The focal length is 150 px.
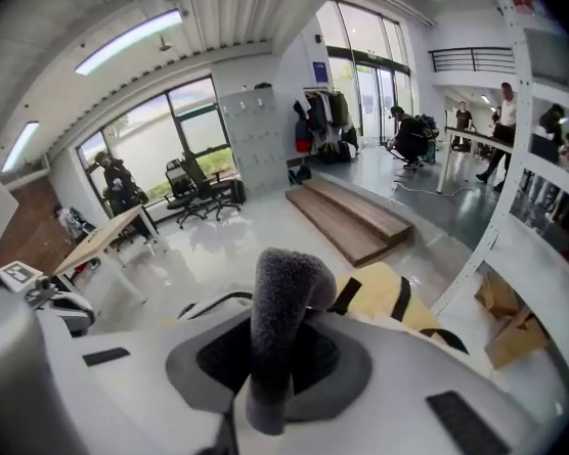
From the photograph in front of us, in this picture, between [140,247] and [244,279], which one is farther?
[140,247]

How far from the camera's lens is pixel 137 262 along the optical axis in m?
1.74

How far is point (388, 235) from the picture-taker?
3.870ft

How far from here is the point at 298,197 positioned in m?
2.29

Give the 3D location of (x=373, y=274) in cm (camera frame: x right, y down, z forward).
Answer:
(21.3, 11.1, 33.8)

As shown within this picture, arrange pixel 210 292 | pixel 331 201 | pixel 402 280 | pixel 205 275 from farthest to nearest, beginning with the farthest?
pixel 331 201 > pixel 205 275 > pixel 210 292 > pixel 402 280

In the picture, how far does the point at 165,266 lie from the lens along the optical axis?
159.3 cm

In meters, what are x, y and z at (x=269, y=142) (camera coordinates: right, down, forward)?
(-0.244, -1.484, 2.495)

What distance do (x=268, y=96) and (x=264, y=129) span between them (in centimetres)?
56.2

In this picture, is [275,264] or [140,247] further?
[140,247]

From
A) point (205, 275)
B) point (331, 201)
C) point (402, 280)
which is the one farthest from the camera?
point (331, 201)

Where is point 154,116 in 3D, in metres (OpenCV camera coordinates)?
(-2.488, -2.204, 2.028)

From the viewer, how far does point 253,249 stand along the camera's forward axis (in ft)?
5.35

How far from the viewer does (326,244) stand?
4.990 ft

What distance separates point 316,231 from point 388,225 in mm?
738

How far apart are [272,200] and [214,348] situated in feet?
8.42

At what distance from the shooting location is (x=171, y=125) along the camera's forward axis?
7.376 feet

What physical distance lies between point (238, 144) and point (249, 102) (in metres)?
0.71

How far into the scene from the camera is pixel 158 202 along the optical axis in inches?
104.06

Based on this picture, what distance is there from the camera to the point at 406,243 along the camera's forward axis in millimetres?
1285

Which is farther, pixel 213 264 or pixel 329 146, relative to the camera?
pixel 329 146

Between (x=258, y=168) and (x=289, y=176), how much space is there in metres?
0.63

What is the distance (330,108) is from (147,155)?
3730mm
